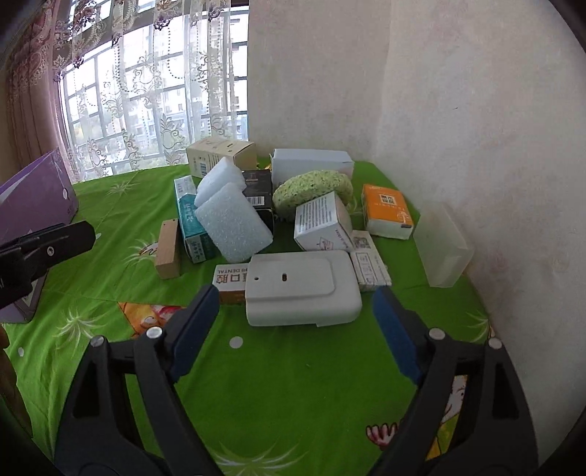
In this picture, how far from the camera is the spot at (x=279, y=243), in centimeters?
22.2
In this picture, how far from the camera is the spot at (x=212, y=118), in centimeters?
61.9
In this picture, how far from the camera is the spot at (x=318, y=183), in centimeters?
18.6
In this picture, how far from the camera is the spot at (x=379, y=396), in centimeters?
11.2
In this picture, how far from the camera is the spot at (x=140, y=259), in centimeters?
18.9
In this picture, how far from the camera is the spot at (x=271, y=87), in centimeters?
30.3
